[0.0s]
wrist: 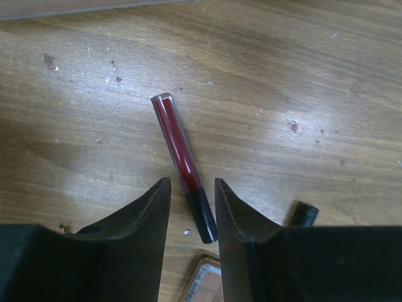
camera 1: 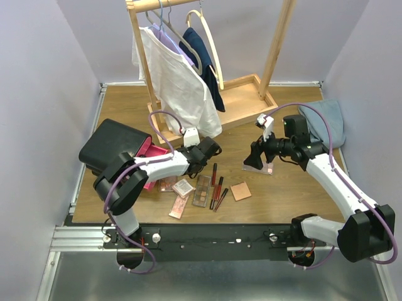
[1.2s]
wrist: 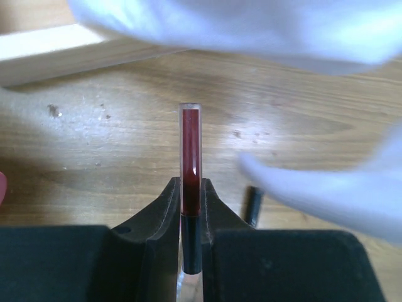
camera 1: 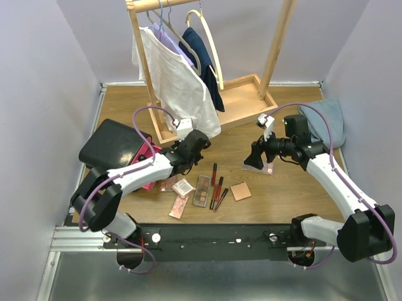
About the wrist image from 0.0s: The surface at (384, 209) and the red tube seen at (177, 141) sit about 7 inches from each other.
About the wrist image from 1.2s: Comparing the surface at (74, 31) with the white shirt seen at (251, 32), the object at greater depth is the surface at (74, 31).
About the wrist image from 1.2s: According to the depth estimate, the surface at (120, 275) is 2 inches from the camera.
